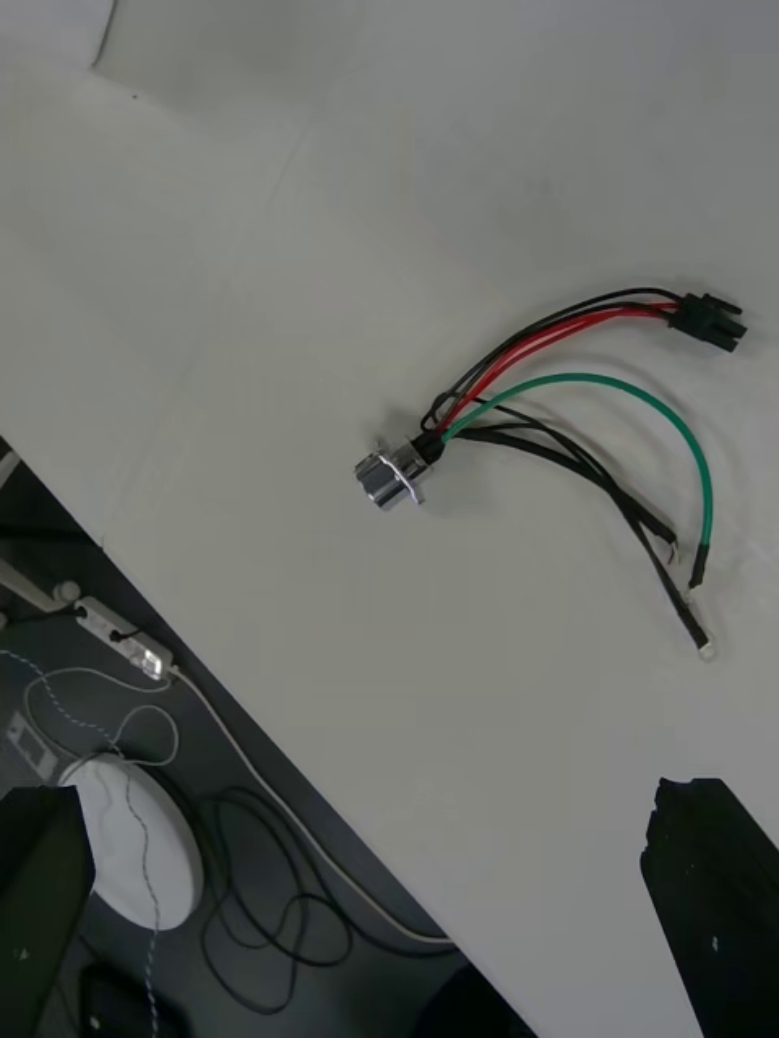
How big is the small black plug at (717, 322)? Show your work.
Real size ~ 2.5 cm
Endpoints: (679, 306), (744, 334)
Apparent size = sqrt((744 - 679)**2 + (334 - 306)**2) = 71 px
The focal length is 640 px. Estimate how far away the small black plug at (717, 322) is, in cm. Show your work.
Depth = focal length * real size / apparent size = 640 * 2.5 / 71 = 22.5 cm
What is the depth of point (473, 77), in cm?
26.0
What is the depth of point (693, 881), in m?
0.092
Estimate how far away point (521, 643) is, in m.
0.307
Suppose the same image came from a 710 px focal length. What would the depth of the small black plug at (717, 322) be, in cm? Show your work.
Depth = focal length * real size / apparent size = 710 * 2.5 / 71 = 25.0 cm
